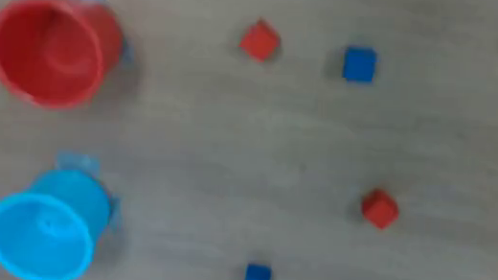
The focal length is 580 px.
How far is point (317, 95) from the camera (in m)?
0.550
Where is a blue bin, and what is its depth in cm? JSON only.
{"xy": [43, 229], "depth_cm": 61.5}
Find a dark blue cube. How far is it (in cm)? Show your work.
Pixel: (360, 58)
Endpoints: (357, 82), (361, 47)
Size in the image = sqrt((361 - 357)^2 + (82 - 47)^2) = 35 px
Physical size: about 3.1 cm
Distance = focal length * physical size / size in the image = 580 * 3.1 / 35 = 51.4 cm
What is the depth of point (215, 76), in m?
0.550
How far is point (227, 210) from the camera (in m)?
0.603
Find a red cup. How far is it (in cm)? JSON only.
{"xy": [54, 46], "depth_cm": 54.1}
